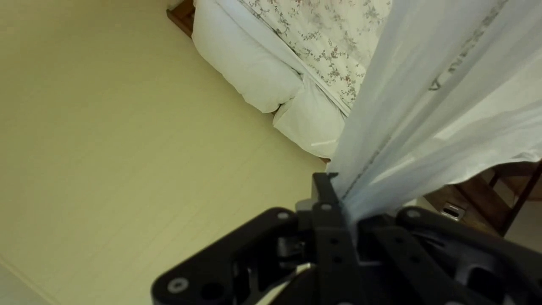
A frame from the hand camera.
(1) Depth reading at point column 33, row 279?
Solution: 1.38 m.
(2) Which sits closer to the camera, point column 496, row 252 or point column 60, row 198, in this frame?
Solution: Point column 496, row 252.
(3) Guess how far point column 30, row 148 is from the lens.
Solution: 1.45 m.
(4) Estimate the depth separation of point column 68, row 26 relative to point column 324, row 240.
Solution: 1.50 m.
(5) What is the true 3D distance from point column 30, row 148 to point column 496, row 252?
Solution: 1.81 m.
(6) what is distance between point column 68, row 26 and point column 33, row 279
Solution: 1.23 m.
